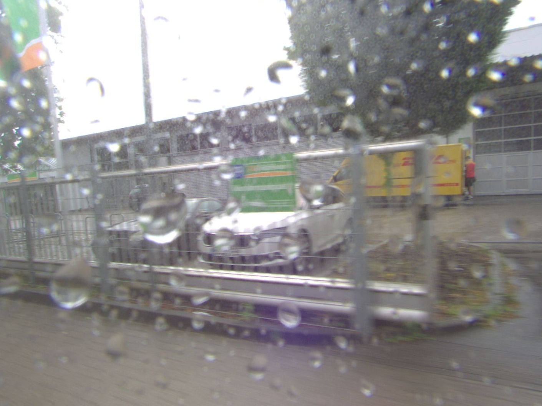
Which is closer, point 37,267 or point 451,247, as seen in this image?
point 37,267

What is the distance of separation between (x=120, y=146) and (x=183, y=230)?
3240cm

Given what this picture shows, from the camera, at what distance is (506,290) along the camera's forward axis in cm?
437

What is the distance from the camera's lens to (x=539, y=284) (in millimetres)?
4828

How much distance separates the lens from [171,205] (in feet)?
14.3

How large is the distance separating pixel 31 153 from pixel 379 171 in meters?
12.7

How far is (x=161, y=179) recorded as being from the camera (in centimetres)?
446

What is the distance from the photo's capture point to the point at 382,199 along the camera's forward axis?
3.19 m

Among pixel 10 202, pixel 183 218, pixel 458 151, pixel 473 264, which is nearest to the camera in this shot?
pixel 183 218

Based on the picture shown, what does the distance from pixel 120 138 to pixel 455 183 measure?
28.2 metres

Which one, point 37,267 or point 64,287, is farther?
point 37,267

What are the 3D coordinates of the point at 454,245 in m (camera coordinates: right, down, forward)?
(3.82, 0.86, 7.95)

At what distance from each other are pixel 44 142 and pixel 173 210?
38.3 ft

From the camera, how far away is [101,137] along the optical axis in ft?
114

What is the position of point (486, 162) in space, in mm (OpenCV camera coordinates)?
(11615, -2081, 20873)

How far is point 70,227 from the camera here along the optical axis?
5.79 m

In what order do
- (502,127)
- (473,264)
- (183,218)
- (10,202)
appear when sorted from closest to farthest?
(183,218), (473,264), (10,202), (502,127)

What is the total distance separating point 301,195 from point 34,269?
4.48 m

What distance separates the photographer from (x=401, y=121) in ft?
19.7

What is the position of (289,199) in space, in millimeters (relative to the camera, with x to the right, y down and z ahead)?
(163, -26, 3366)

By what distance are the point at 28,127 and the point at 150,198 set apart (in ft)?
32.1

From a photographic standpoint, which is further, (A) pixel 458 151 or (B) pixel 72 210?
(A) pixel 458 151

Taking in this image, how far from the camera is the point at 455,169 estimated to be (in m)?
16.4
